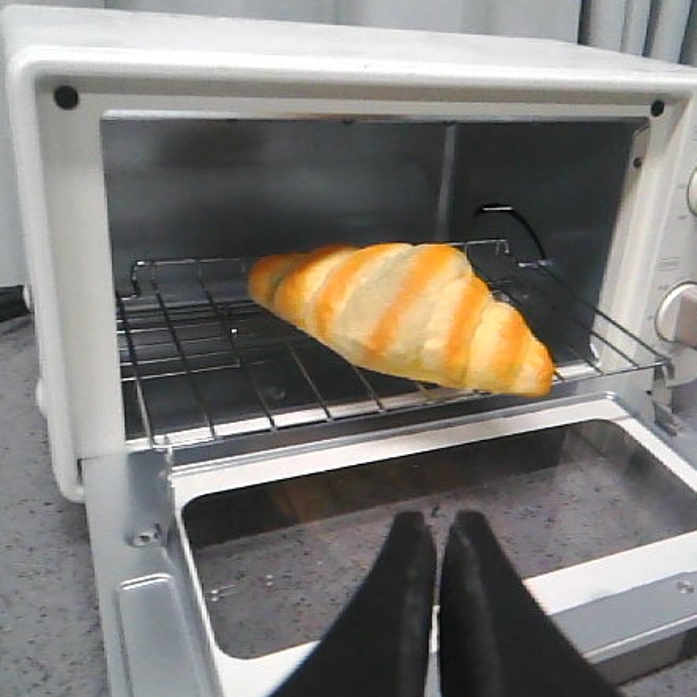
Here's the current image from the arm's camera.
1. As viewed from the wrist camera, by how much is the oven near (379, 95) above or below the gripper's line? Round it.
6 centimeters up
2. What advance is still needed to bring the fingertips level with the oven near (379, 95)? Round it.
23 centimeters
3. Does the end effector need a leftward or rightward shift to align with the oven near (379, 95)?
left
